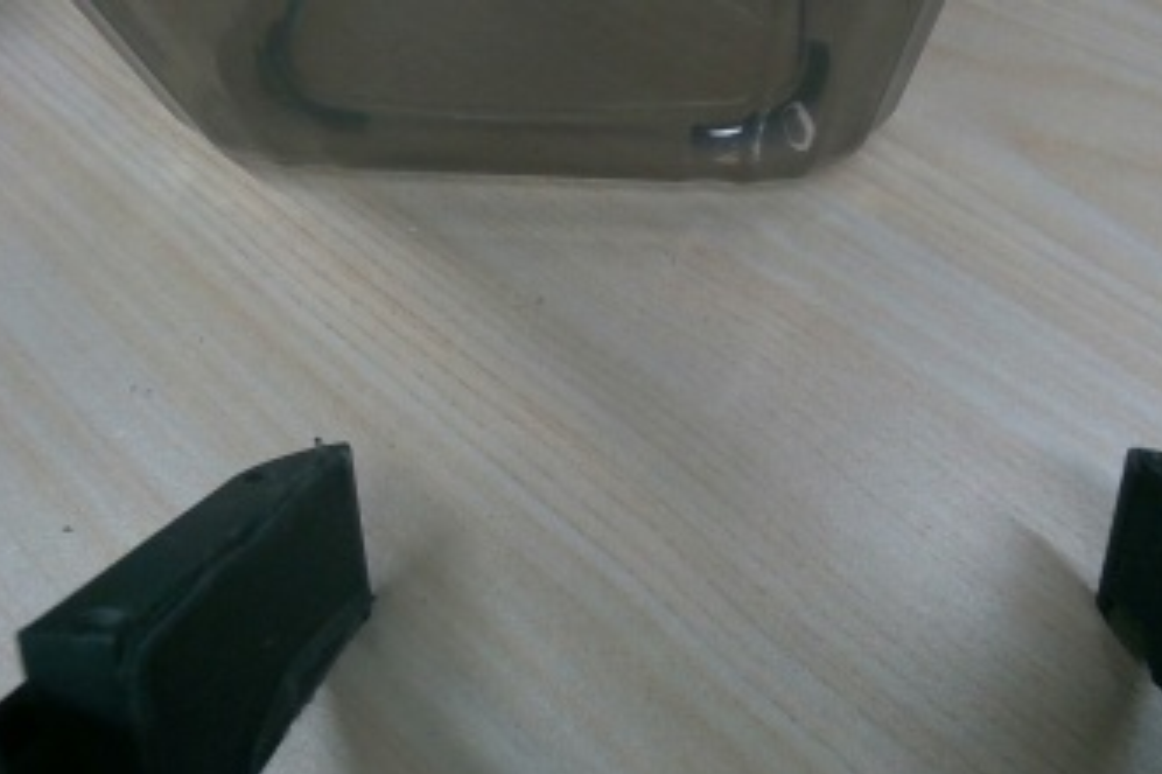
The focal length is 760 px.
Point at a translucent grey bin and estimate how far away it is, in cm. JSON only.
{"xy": [631, 89], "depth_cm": 14.0}
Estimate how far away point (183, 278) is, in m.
0.12
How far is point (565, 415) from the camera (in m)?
0.11
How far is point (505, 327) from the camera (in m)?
0.12
